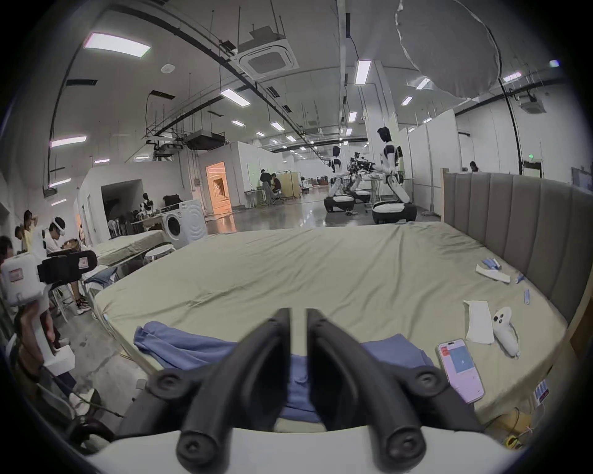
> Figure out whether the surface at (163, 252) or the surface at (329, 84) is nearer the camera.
surface at (163, 252)
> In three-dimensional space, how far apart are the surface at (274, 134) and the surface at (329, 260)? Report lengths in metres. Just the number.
8.72
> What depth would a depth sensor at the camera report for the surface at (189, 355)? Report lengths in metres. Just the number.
0.28
